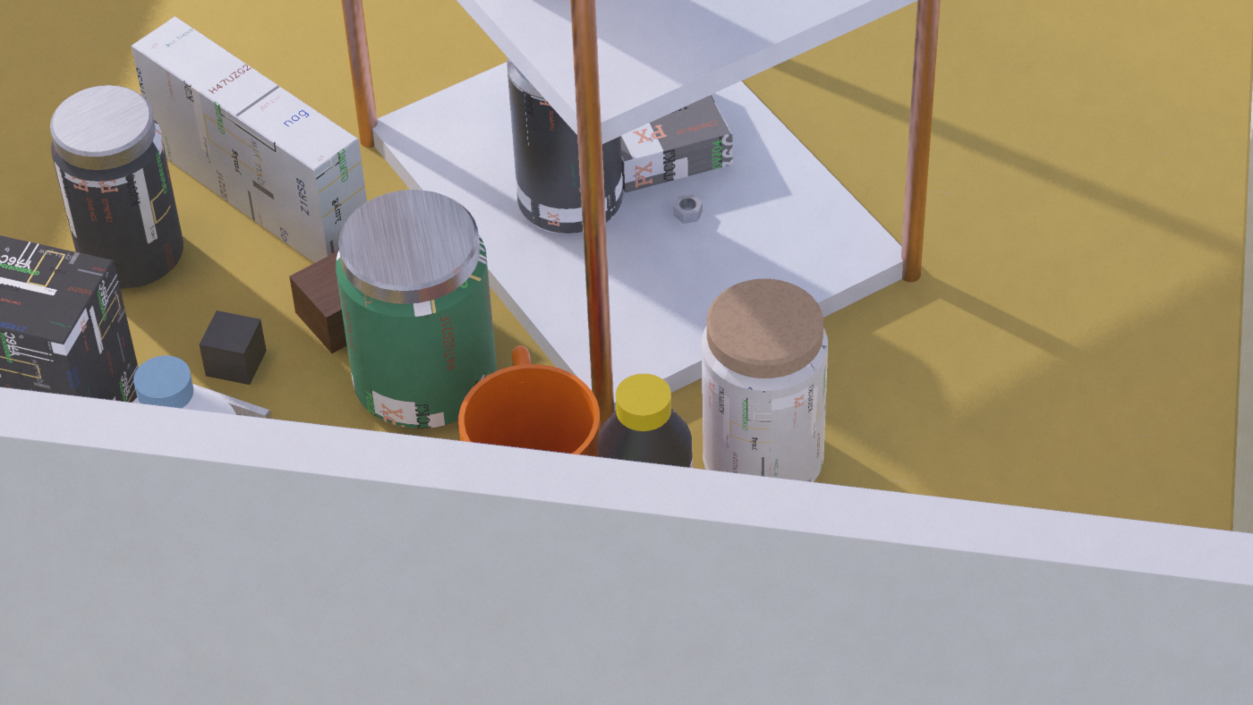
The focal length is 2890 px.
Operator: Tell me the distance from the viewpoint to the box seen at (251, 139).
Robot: 1.76 m
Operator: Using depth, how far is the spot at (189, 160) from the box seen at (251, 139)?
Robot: 0.10 m
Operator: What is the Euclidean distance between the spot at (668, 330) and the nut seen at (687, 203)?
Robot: 0.10 m
